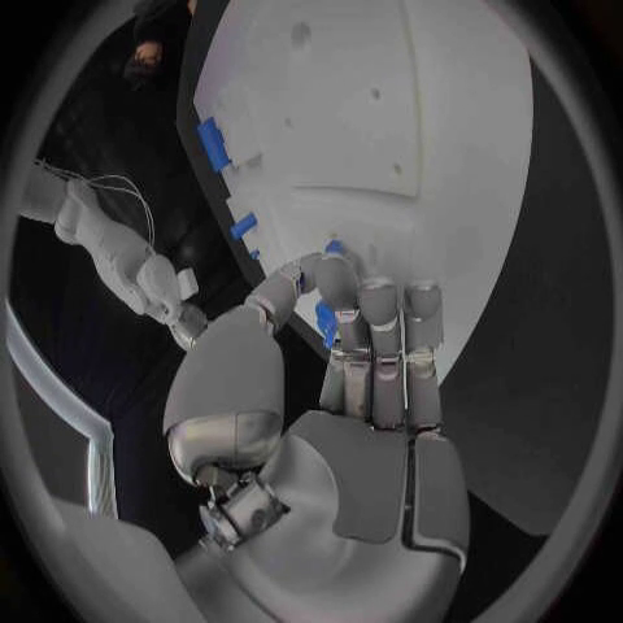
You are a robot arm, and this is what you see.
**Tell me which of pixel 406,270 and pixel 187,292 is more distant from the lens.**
pixel 187,292

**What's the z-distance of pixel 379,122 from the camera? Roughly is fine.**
about 65mm

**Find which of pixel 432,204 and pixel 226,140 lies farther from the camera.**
pixel 226,140

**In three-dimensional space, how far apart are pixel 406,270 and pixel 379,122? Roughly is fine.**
about 72mm

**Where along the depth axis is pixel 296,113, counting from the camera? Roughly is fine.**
about 94mm

